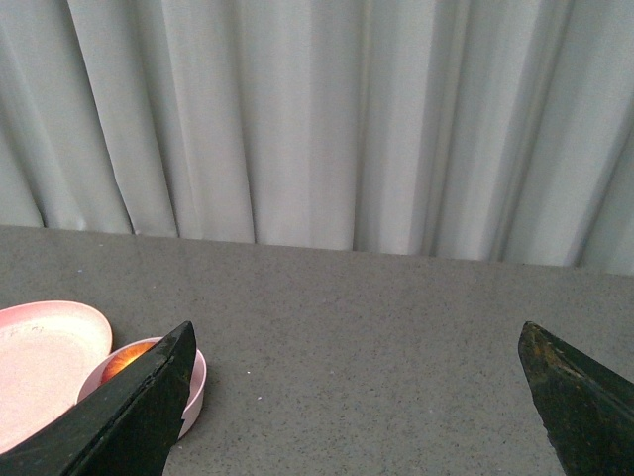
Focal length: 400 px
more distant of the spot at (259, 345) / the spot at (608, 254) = spot at (608, 254)
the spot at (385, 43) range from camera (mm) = 530
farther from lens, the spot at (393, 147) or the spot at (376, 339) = spot at (393, 147)
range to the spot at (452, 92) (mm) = 572
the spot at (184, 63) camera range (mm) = 536
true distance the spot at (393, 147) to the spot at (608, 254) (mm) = 405
